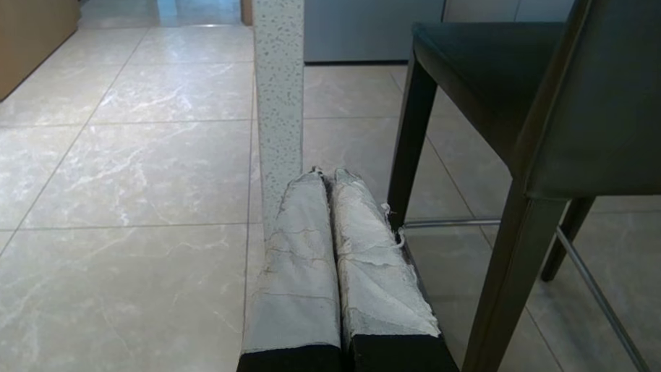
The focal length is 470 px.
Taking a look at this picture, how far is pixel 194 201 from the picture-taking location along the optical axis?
127.2 centimetres

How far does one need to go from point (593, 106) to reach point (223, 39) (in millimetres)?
2278

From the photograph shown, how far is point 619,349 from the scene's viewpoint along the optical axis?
3.139 ft

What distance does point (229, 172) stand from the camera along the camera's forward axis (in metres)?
1.397

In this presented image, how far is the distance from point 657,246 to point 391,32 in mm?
1319

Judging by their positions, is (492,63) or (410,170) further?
(410,170)

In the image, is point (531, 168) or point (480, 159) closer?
point (531, 168)

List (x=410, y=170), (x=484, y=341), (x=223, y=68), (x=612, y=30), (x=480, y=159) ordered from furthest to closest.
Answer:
(x=223, y=68) > (x=480, y=159) > (x=410, y=170) > (x=484, y=341) > (x=612, y=30)

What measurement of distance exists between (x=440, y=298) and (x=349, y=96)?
1054 mm

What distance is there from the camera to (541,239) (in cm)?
47.1

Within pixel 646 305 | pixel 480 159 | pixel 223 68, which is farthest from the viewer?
pixel 223 68

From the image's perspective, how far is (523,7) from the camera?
223.3 centimetres

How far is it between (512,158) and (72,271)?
97.1cm

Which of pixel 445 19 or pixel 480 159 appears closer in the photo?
pixel 480 159

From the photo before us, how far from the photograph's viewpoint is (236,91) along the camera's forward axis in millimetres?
1888

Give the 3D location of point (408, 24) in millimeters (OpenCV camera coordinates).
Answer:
(327, -692, 2096)

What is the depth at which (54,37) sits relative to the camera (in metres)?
2.238

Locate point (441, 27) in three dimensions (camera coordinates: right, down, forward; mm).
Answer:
(164, -237, 736)

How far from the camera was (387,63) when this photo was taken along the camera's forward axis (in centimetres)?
218.3

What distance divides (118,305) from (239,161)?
62.4 centimetres

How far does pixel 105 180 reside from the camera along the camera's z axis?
4.383 feet

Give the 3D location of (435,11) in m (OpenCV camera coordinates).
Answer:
(0.439, -0.739, 2.082)

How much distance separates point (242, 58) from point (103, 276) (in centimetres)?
142.8
